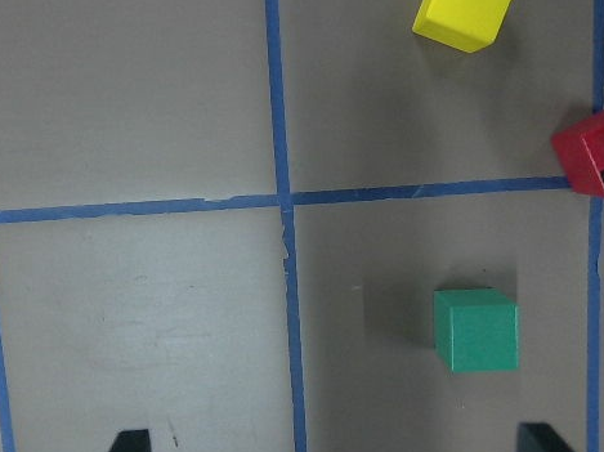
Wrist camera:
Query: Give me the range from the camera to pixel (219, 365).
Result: Pixel (219, 365) sits about 481 millimeters away.
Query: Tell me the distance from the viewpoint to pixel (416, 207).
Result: Around 468 millimeters.
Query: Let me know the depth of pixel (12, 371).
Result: Around 477 millimeters.
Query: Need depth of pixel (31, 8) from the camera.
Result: 437 millimeters from the camera.
